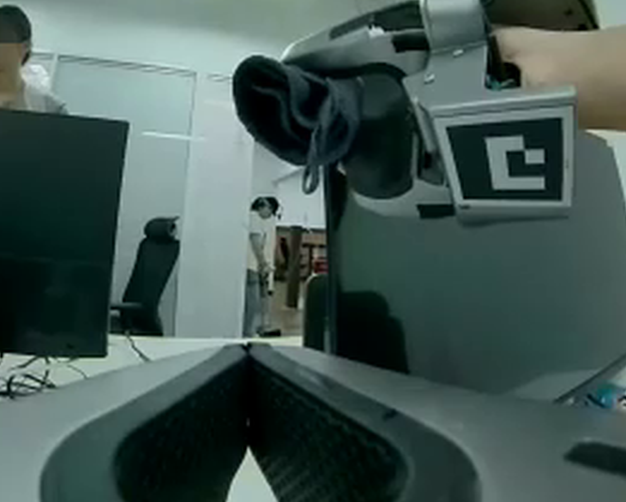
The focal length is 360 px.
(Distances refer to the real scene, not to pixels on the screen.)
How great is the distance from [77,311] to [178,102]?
99.93 inches

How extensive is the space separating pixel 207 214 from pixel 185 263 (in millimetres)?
402

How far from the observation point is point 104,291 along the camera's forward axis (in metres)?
0.48

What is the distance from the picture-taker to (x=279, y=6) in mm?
2867

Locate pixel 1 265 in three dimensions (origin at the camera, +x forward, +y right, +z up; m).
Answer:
(0.405, -0.436, -0.043)

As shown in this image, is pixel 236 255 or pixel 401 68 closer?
pixel 401 68

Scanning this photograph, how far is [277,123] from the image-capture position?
0.21m

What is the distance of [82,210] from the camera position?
0.46 metres

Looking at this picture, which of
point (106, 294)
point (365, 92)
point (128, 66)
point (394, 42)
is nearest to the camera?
point (394, 42)

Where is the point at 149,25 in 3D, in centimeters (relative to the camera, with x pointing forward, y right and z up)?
(239.2, -131.5, 184.9)

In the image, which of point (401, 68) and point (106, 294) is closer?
point (401, 68)

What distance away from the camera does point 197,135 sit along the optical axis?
8.564ft

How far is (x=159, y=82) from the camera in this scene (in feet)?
8.09

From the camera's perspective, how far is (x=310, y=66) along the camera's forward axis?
0.687ft

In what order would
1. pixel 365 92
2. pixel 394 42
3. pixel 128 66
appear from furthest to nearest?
1. pixel 128 66
2. pixel 365 92
3. pixel 394 42

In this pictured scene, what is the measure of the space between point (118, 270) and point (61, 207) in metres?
2.26

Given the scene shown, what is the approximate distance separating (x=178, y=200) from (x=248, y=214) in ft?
1.83

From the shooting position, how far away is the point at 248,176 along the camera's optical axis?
9.152ft

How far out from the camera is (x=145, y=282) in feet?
6.73

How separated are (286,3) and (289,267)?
392.0 centimetres

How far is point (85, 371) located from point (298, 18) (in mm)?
3385

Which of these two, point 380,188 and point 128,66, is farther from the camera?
point 128,66

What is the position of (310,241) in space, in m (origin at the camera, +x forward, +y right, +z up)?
(5.842, -0.032, 0.149)
